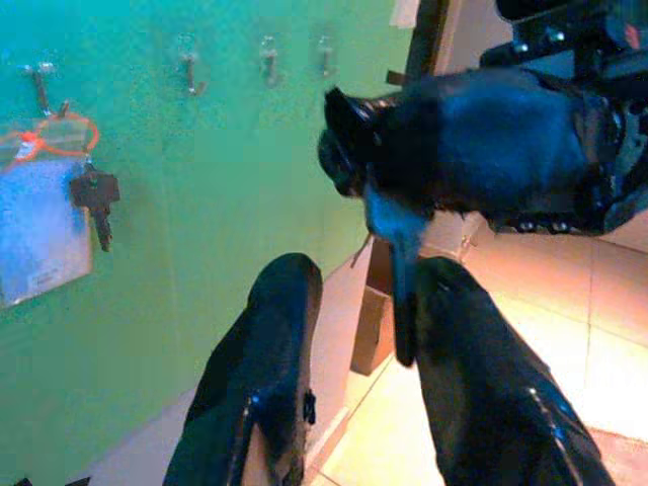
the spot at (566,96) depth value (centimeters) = 9.0
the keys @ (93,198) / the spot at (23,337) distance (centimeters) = 9.9
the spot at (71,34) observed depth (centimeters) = 22.0
